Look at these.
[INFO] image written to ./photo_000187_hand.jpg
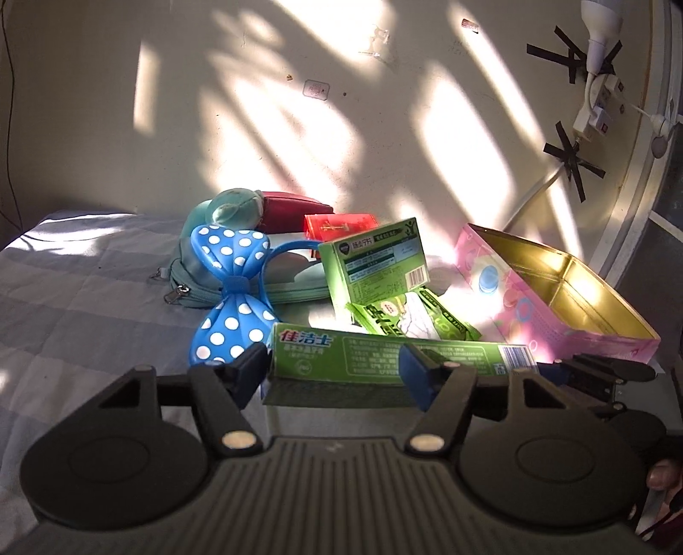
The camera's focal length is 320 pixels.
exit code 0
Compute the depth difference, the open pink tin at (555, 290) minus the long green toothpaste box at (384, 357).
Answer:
0.416 m
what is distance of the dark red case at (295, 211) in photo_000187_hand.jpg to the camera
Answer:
0.392 m
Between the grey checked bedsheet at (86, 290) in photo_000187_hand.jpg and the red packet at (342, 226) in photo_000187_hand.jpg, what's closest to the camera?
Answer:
the grey checked bedsheet
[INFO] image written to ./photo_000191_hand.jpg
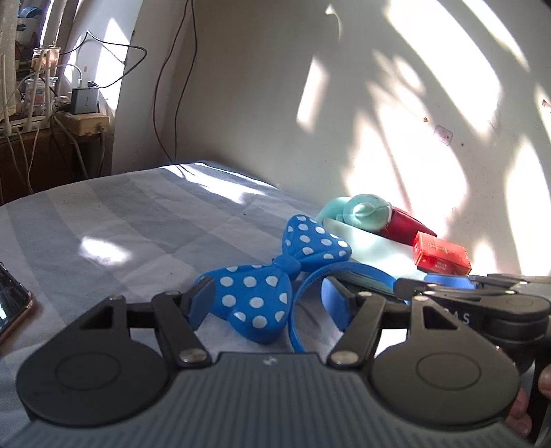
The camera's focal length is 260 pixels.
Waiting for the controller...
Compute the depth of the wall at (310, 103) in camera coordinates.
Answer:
0.420 m
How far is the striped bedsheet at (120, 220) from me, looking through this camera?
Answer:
0.250 m
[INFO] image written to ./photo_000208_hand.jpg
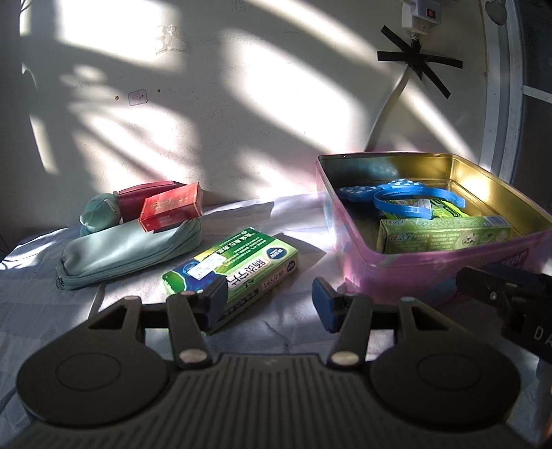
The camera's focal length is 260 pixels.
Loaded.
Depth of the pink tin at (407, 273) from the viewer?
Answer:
0.177 m
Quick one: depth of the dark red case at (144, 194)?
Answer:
0.369 m
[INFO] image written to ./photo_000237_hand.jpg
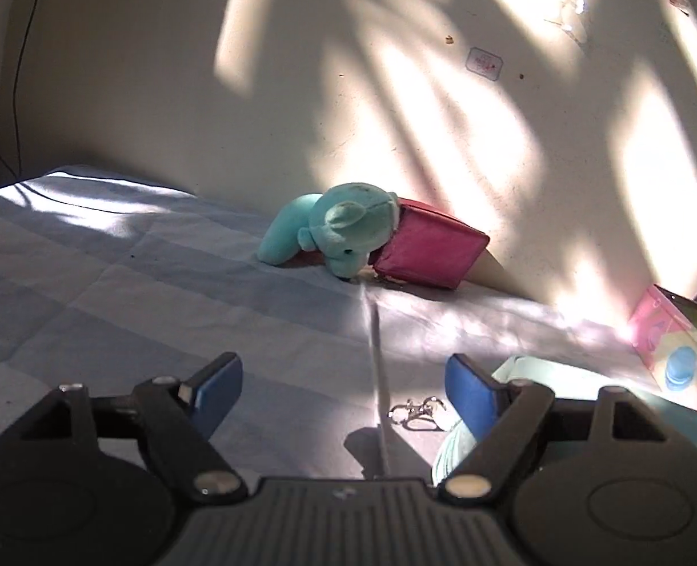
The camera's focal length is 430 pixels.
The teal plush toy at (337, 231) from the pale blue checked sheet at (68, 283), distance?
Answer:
0.194 m
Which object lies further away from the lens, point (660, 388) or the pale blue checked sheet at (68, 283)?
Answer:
point (660, 388)
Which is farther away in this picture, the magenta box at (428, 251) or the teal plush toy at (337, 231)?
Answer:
the magenta box
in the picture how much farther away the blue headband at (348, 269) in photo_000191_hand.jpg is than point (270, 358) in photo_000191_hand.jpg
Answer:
0.174 m
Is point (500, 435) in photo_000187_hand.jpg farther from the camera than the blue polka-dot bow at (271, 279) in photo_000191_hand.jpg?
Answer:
no
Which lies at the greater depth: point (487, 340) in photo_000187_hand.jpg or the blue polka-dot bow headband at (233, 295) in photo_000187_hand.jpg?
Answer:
point (487, 340) in photo_000187_hand.jpg
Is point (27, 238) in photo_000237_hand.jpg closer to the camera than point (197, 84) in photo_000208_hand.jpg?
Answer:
yes
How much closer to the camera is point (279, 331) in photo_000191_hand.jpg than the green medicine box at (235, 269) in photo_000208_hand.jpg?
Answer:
0.073 m
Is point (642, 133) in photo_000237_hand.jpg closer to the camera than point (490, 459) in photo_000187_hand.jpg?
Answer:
no
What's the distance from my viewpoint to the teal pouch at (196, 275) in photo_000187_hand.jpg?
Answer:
0.279 m
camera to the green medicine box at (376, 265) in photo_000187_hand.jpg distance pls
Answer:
0.302 m
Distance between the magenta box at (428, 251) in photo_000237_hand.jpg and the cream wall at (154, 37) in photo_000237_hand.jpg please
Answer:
0.354 m
